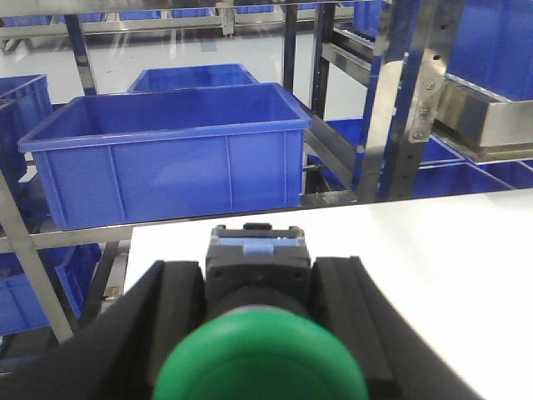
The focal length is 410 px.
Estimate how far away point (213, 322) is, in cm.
7.7
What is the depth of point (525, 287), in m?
0.547
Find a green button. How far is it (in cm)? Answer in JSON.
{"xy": [258, 354], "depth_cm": 7.2}
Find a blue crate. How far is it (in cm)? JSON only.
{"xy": [134, 157], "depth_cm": 67.7}
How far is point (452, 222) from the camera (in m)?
0.652
